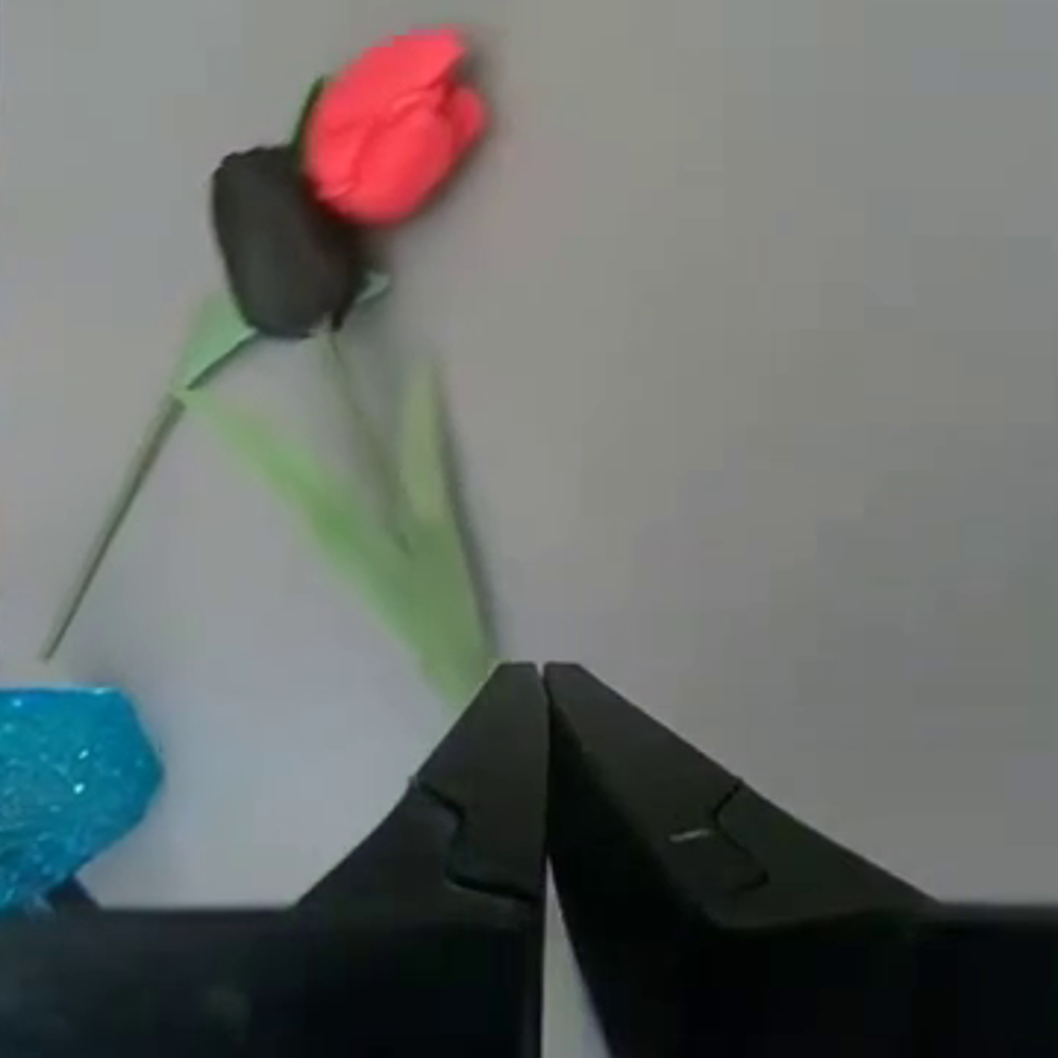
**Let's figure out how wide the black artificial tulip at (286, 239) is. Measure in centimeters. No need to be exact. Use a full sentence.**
Edge to edge, the black artificial tulip at (286, 239) spans 3 cm.

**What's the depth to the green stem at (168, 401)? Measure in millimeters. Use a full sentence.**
The range from the camera to the green stem at (168, 401) is 319 mm.

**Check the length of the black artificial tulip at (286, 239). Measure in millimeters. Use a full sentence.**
End to end, the black artificial tulip at (286, 239) spans about 44 mm.

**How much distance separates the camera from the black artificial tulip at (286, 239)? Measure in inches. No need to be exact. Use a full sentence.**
From the lens, the black artificial tulip at (286, 239) is about 9 in away.

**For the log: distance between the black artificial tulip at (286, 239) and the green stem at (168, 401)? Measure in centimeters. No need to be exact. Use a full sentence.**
A string stretched from the black artificial tulip at (286, 239) to the green stem at (168, 401) would measure 11 cm.

